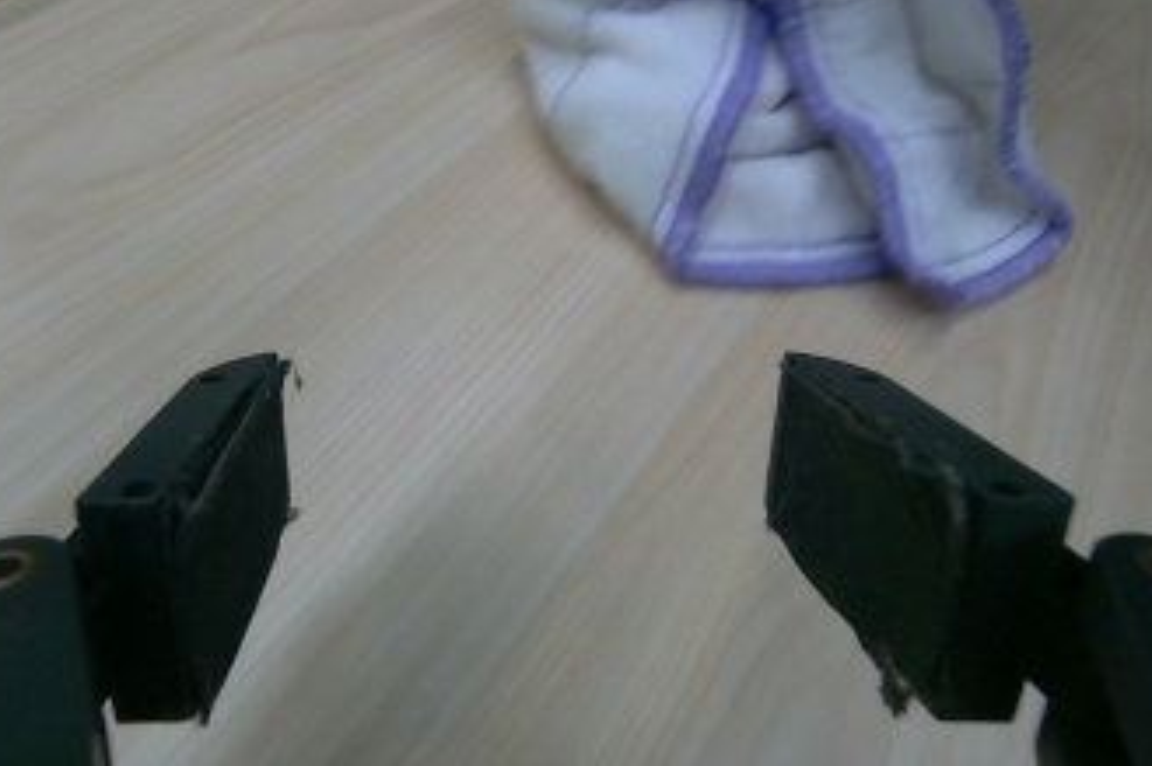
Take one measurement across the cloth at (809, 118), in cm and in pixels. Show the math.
True size ≈ 11.4 cm
Opposite edges: (540, 118), (1027, 118)
Apparent size = 1027 - 540 = 487 px
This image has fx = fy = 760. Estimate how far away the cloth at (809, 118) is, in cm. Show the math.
Distance from the camera = focal length * true size / apparent size = 760 * 11.4 / 487 = 17.8 cm
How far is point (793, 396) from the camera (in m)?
0.093
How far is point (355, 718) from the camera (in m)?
0.121
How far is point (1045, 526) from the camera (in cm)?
6.4
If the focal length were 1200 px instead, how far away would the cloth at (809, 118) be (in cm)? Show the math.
Distance from the camera = focal length * true size / apparent size = 1200 * 11.4 / 487 = 28.1 cm
